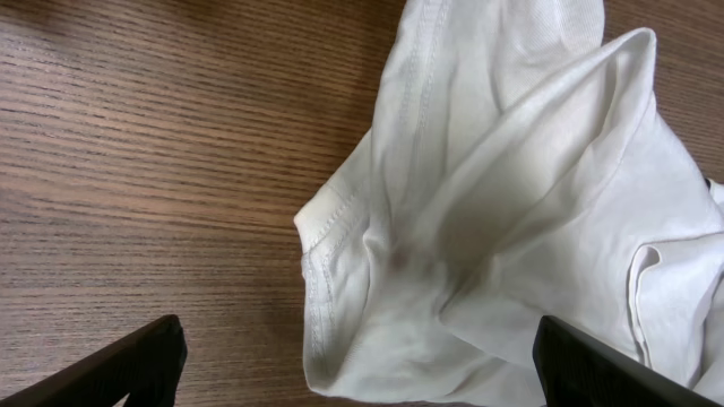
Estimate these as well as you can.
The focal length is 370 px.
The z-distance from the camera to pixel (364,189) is 148 mm.
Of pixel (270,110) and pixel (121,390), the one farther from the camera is pixel (270,110).
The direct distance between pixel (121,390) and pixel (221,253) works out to 69 mm.
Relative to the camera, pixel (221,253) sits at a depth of 138 mm.
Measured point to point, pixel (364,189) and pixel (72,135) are 101 mm apart.
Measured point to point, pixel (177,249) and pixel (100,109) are 53 mm apart.
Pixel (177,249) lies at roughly 134 mm from the camera.
